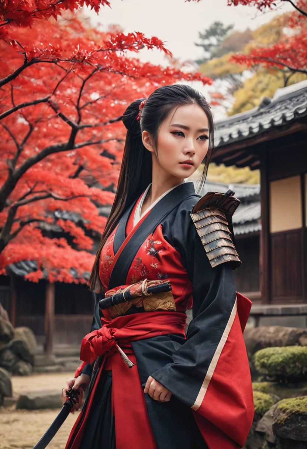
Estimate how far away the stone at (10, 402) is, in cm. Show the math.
Edges: (3, 402), (17, 401)
Physical size ≈ 28.7 cm
Apparent size = √((17 - 3)² + (402 - 401)²) = 14 px
Focal length ≈ 510 px
Distance from the camera = focal length · physical size / apparent size = 510 · 28.7 / 14 = 1045.5 cm
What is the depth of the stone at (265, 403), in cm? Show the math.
Edges: (260, 391), (260, 416)
Physical size ≈ 31.2 cm
Apparent size = 416 - 391 = 25 px
Distance from the camera = focal length · physical size / apparent size = 510 · 31.2 / 25 = 636.5 cm
